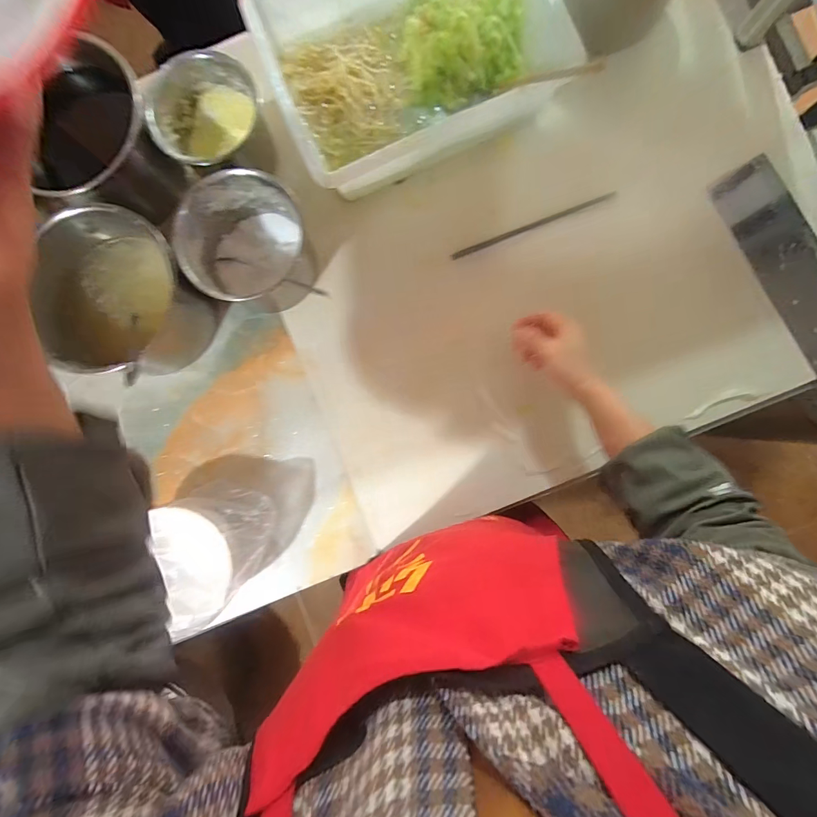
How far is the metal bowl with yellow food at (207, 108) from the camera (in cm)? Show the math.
Opposite edges: (201, 49), (202, 167)
True span ≈ 15.9 cm
Span in the image = √((202 − 201)² + (167 − 49)²) = 118 px
Focal length ≈ 400 px
Distance from the camera = focal length × true span ÷ span in the image = 400 × 15.9 ÷ 118 = 53.9 cm
